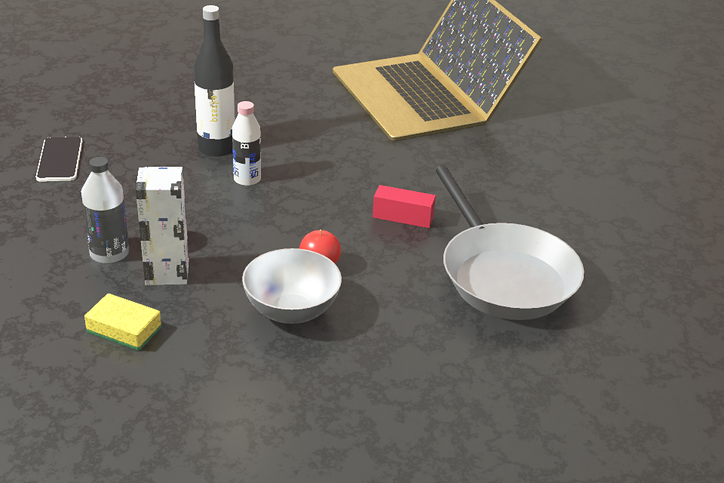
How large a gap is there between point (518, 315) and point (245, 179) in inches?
24.36

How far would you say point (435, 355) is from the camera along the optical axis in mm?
1678

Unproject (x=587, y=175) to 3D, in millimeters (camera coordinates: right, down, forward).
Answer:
(456, -133, 2133)

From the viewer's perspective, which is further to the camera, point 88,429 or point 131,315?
point 131,315

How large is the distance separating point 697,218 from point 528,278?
412mm

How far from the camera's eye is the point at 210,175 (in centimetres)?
207.3

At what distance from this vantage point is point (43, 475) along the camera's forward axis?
4.746 feet

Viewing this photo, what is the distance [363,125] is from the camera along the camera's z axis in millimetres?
2256

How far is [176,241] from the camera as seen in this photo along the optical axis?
68.52 inches

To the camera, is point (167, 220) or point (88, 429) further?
point (167, 220)

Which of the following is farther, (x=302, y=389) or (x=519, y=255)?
(x=519, y=255)

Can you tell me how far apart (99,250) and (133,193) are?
0.723 feet

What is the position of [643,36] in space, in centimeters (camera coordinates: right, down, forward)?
(71.4, -51.9, 268.1)

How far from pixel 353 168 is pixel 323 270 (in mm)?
395

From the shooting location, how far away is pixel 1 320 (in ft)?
5.582

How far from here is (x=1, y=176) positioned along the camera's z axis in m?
2.039

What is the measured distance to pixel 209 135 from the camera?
2103mm
